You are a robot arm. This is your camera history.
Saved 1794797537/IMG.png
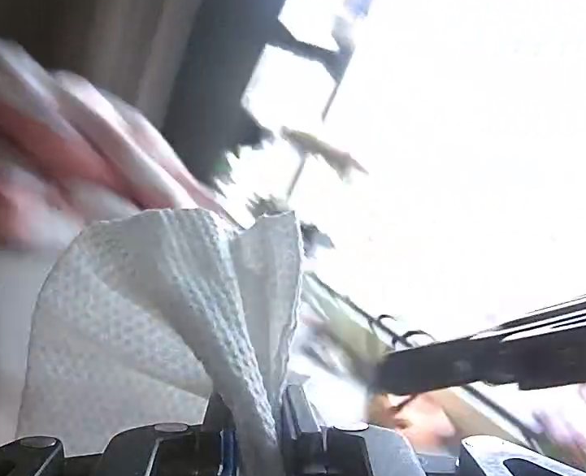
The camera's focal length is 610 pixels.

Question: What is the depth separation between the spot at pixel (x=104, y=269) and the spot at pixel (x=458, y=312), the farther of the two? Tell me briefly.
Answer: 2.47 m farther.

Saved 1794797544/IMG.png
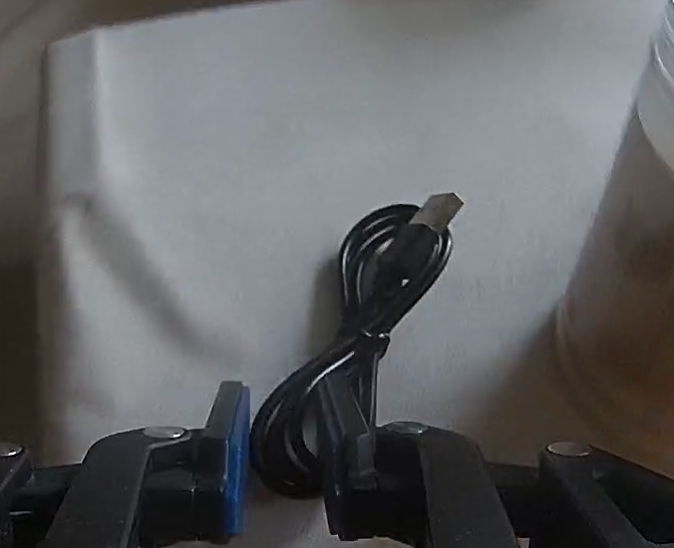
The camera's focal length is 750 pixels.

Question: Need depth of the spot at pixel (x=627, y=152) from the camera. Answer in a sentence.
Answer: That's 0.15 m.

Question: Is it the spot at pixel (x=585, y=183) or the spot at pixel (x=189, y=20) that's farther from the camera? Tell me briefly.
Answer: Farther: the spot at pixel (x=189, y=20)

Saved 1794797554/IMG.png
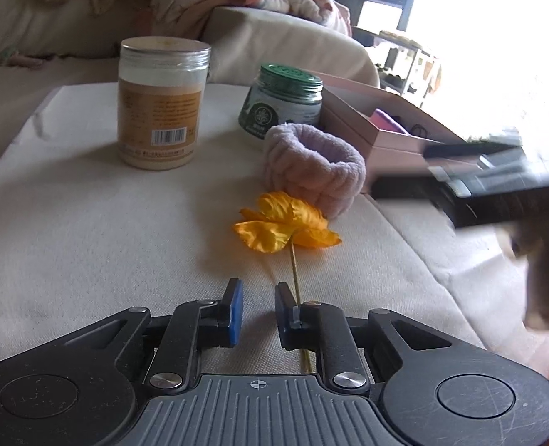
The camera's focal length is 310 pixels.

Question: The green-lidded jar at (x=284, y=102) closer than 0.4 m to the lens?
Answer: Yep.

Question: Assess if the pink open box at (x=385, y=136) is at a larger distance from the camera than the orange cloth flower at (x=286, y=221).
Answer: Yep.

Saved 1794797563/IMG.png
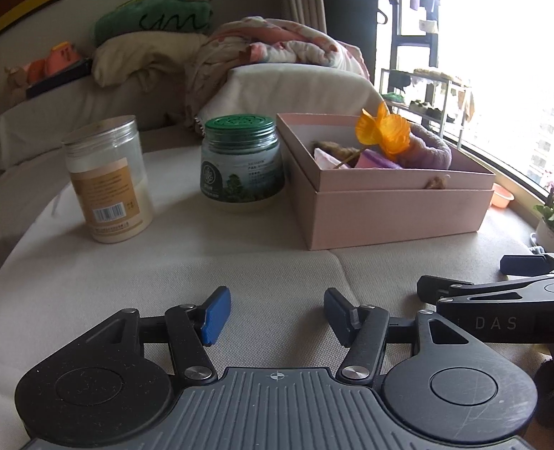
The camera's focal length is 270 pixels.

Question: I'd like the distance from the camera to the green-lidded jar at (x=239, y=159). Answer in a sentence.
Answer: It's about 0.22 m away.

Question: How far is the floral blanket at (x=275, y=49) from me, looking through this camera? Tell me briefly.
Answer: 0.50 m.

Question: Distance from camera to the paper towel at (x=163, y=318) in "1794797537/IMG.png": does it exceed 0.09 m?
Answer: Yep.

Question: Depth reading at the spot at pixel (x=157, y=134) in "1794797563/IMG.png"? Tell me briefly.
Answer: About 0.74 m from the camera.

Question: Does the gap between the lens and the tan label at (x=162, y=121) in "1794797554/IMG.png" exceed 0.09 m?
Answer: Yep.

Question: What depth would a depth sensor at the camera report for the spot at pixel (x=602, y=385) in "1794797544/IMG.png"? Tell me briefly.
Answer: Maybe 0.17 m.

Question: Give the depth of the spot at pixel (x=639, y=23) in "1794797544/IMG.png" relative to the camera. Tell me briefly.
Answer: About 0.32 m.

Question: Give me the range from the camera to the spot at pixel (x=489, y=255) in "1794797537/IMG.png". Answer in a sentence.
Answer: The spot at pixel (x=489, y=255) in "1794797537/IMG.png" sits about 2.55 m away.

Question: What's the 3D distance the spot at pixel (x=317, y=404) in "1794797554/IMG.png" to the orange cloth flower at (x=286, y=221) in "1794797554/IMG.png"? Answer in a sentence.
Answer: That's roughly 0.15 m.

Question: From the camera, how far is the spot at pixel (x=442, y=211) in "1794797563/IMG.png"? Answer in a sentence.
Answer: I'd estimate 0.21 m.

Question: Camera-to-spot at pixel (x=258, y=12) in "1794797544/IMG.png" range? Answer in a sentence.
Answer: I'd say 0.30 m.

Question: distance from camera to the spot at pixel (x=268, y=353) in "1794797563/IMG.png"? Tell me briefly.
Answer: Maybe 0.13 m.

